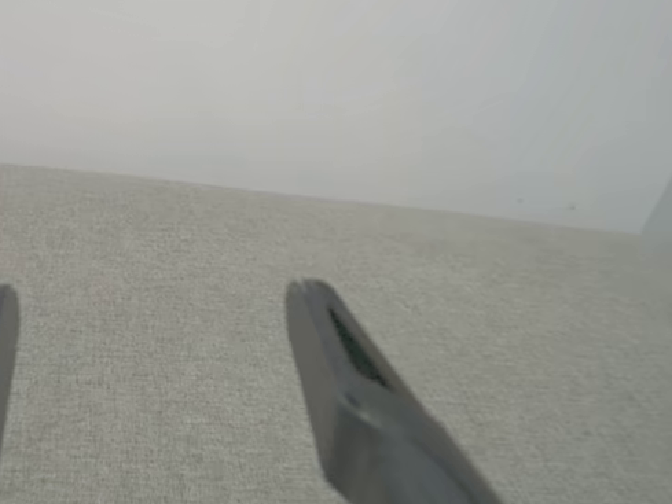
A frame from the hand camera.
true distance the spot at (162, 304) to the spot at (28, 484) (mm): 130
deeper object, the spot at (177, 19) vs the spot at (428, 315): spot at (177, 19)
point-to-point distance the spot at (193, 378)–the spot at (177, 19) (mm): 424
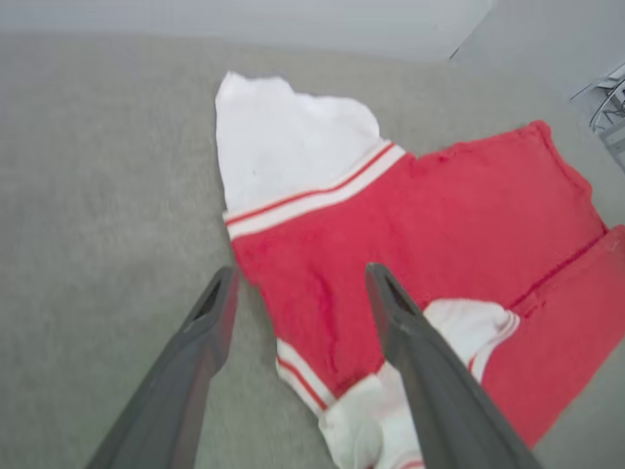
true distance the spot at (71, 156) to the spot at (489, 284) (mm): 323
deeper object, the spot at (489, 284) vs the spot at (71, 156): spot at (489, 284)
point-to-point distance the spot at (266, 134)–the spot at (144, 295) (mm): 144
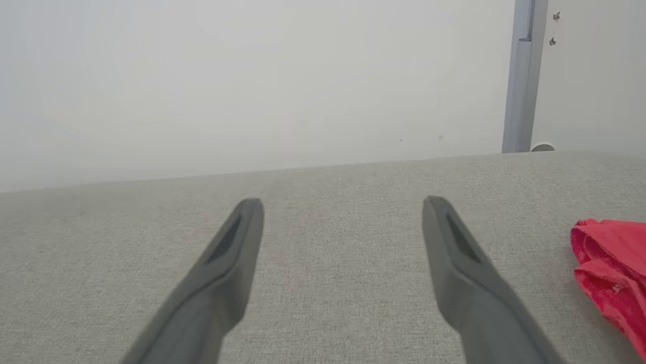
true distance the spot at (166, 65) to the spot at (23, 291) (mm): 392
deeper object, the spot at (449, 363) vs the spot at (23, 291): spot at (23, 291)
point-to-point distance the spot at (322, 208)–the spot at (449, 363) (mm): 196
